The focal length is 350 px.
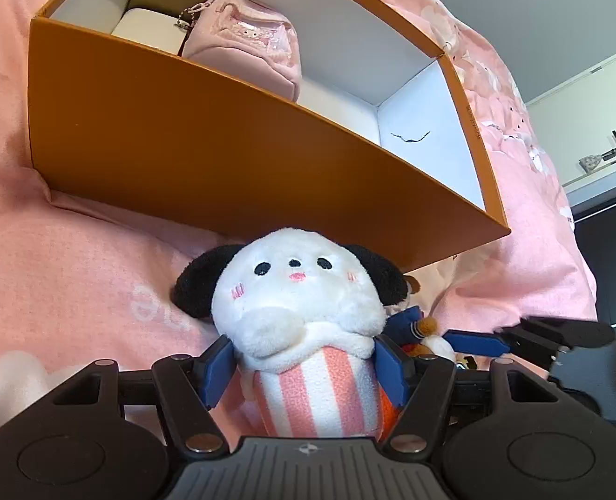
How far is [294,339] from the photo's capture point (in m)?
0.121

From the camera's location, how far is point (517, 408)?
0.061 m

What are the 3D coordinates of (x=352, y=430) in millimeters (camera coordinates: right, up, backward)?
(16, -64, -112)

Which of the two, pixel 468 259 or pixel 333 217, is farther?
pixel 468 259

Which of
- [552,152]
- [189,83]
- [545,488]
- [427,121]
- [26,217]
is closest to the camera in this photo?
[545,488]

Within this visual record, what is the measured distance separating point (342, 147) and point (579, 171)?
236.4 cm

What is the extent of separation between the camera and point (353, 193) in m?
0.175

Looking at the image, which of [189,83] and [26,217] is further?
[26,217]

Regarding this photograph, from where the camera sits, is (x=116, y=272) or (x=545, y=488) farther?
(x=116, y=272)

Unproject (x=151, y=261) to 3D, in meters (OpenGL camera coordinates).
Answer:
(-0.083, -0.006, -0.172)

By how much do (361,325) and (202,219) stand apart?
117mm

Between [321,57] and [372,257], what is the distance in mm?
255

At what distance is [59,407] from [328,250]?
0.119 m

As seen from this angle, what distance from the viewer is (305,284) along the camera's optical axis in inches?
5.22

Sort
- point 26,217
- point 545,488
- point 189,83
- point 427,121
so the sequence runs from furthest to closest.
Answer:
point 427,121 > point 26,217 > point 189,83 > point 545,488

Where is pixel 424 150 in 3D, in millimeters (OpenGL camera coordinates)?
(112, 97, -313)

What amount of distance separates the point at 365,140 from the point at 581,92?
270.8cm

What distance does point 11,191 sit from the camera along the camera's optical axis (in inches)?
5.04

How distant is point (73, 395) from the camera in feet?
0.230

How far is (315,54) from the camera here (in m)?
0.315

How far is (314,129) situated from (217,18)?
0.497ft

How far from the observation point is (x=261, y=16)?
8.86 inches

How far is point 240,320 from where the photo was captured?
127 millimetres
